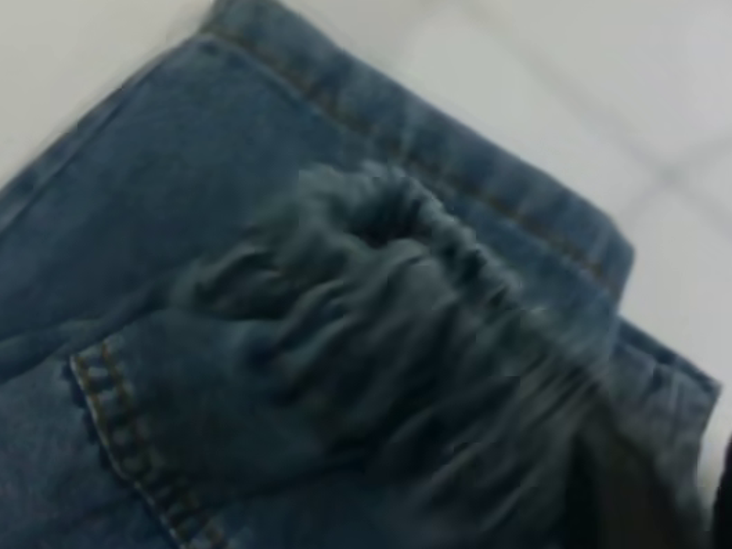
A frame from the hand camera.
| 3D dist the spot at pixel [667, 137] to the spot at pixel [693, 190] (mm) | 26 |
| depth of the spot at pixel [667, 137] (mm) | 355 |
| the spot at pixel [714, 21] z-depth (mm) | 389 |
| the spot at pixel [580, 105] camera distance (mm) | 358 |
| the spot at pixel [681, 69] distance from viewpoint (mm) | 373 |
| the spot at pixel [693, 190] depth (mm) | 345 |
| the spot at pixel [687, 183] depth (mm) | 346 |
